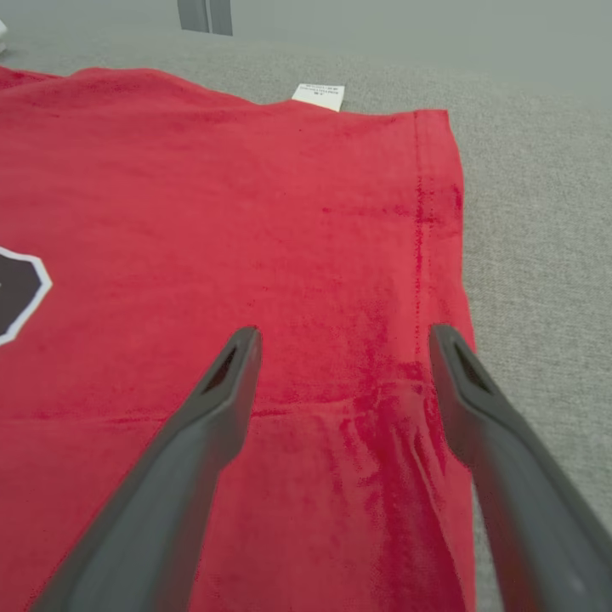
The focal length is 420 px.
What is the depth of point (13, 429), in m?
0.115
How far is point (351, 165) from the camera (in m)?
0.190
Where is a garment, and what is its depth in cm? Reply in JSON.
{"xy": [104, 213], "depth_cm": 16.6}
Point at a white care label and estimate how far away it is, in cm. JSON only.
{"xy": [319, 94], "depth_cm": 23.5}
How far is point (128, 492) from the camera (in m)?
0.063
